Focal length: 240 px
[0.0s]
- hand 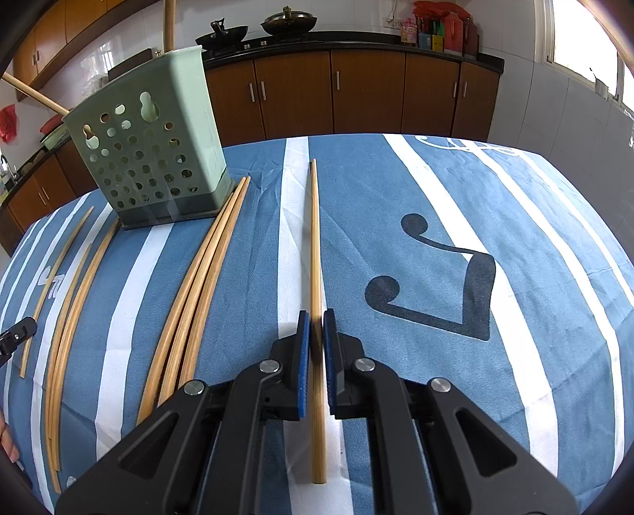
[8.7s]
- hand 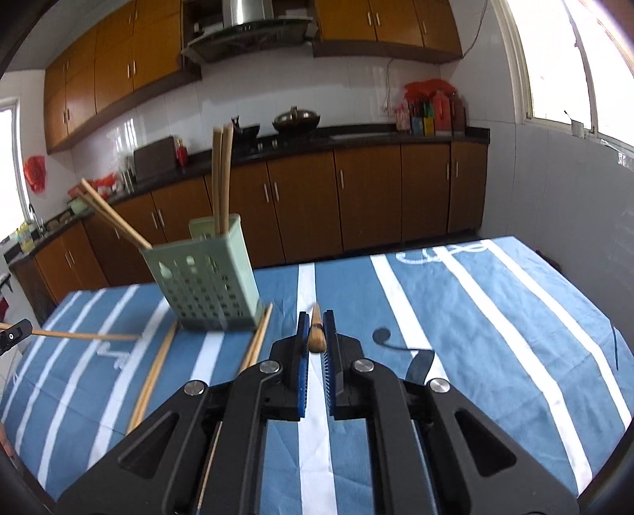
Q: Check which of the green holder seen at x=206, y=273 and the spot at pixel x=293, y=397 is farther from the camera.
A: the green holder seen at x=206, y=273
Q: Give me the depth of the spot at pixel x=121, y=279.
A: approx. 145.8 centimeters
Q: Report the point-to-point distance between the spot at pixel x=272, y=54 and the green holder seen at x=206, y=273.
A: approx. 189.6 centimeters
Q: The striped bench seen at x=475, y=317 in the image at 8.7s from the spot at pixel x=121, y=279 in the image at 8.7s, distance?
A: approx. 210.9 centimeters
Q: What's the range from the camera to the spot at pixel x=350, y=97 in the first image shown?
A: approx. 108.1 centimeters
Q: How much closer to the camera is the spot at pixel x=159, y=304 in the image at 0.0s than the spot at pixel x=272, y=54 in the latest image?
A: 120.5 centimeters
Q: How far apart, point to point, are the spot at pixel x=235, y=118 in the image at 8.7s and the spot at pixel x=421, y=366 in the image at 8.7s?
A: approx. 155.8 centimeters
